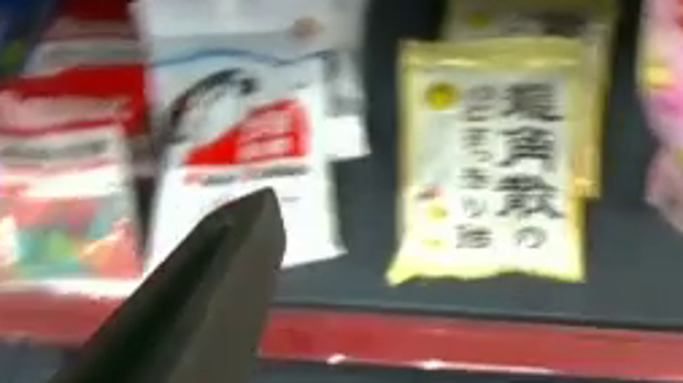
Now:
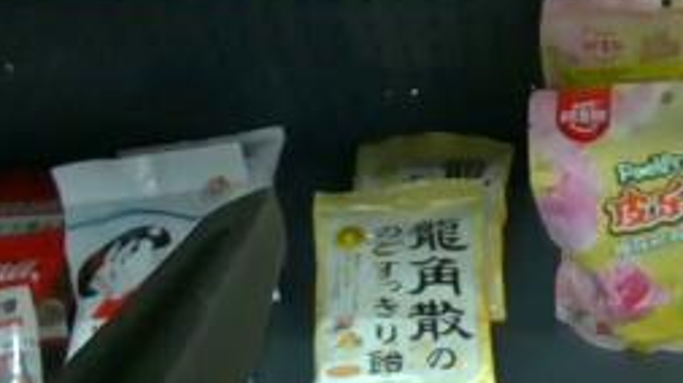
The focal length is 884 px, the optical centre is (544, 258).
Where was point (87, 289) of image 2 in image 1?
[174, 136]
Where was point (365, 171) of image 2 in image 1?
[457, 17]
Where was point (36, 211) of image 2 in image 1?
[123, 34]
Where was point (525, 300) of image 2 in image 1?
[619, 177]
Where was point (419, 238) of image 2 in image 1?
[513, 104]
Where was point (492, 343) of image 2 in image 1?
[582, 224]
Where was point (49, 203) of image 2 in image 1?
[136, 28]
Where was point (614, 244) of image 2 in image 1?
out of view
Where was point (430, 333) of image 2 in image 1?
[518, 209]
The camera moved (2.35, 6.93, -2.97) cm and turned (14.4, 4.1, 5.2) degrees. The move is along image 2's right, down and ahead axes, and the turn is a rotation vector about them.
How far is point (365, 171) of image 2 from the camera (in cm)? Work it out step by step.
In image 1: (457, 17)
Lens distortion: small
Without the rotation = (457, 17) rotated by (-14.4, -4.1, -5.2) degrees = (385, 255)
Disparity in y = 255 − 171 = 84 px
Pixels from centre = 255 − 258 = -3 px
Depth = (focal length × move down − pixels from centre × move ahead) / disparity = (884 × 6.93 − (-3) × (-2.97)) / 84 = (6126.12 − 8.91) / 84 = 6117.21 / 84 = 72.8 cm
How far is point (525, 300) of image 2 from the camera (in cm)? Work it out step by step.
In image 1: (619, 177)
Lens distortion: small
Without the rotation = (619, 177) rotated by (-14.4, -4.1, -5.2) degrees = (558, 397)
Disparity in y = 397 − 300 = 97 px
Pixels from centre = 397 − 258 = 139 px
Depth = (focal length × move down − pixels from centre × move ahead) / disparity = (884 × 6.93 − 139 × (-2.97)) / 97 = (6126.12 − (-412.83)) / 97 = 6538.95 / 97 = 67.4 cm
